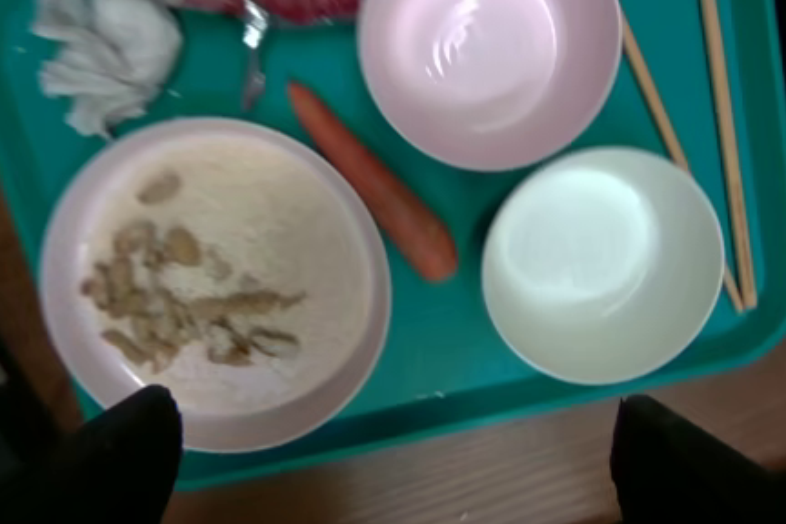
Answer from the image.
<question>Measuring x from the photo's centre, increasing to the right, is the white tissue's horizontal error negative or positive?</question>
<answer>negative</answer>
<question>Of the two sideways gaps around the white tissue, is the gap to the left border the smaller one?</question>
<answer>yes</answer>
